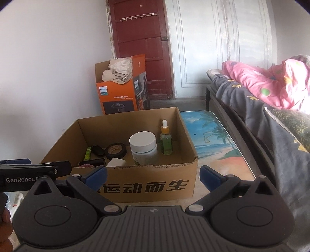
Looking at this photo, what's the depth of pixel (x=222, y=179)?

8.9 cm.

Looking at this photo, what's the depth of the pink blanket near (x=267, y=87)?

54.4 cm.

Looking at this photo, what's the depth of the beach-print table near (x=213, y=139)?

42.1 cm.

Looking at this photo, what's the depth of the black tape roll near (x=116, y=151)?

40.3 cm.

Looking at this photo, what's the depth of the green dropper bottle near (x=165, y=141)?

36.3 cm.

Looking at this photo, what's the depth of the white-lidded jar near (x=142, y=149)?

25.7 cm.

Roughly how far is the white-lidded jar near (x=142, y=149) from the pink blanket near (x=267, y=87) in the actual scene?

71.2 cm.

